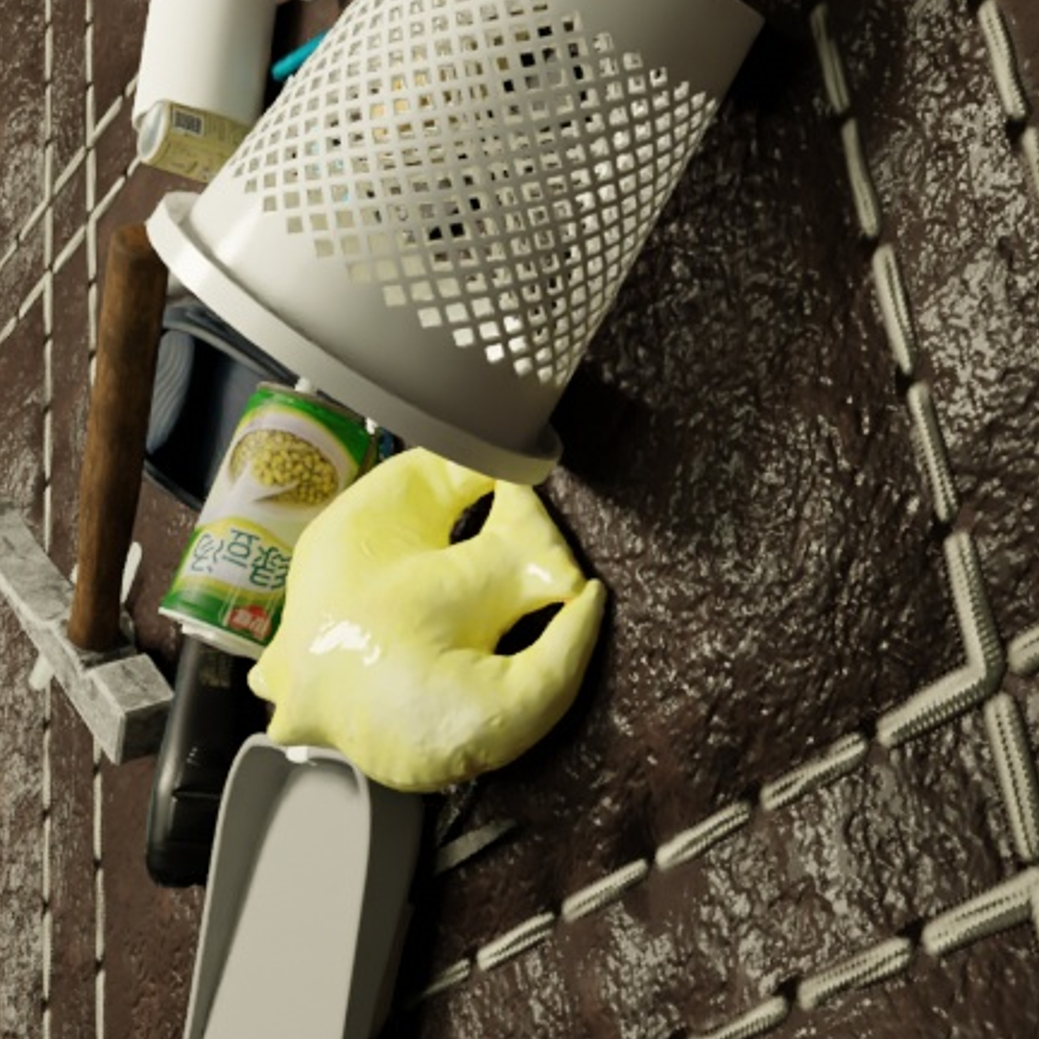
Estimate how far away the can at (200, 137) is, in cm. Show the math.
Edge pixels: (134, 119), (240, 146)
Real size parallel to the image plane: about 6.1 cm
Size in the image = sqrt((240 - 134)^2 + (146 - 119)^2) = 109 px
Focal length: about 2200 px
Depth = focal length * real size / size in the image = 2200 * 6.1 / 109 = 123.1 cm
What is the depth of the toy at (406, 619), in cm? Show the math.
Edge pixels: (494, 479), (381, 785)
Real size parallel to the image plane: about 13.8 cm
Size in the image = sqrt((494 - 381)^2 + (785 - 479)^2) = 326 px
Depth = focal length * real size / size in the image = 2200 * 13.8 / 326 = 93.1 cm
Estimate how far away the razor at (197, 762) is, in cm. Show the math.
Edge pixels: (225, 652), (177, 889)
Real size parallel to the image plane: about 12.3 cm
Size in the image = sqrt((225 - 177)^2 + (889 - 652)^2) = 242 px
Depth = focal length * real size / size in the image = 2200 * 12.3 / 242 = 111.8 cm
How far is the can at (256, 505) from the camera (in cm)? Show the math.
Edge pixels: (329, 402), (202, 642)
Real size parallel to the image plane: about 12.6 cm
Size in the image = sqrt((329 - 202)^2 + (642 - 402)^2) = 272 px
Depth = focal length * real size / size in the image = 2200 * 12.6 / 272 = 101.9 cm
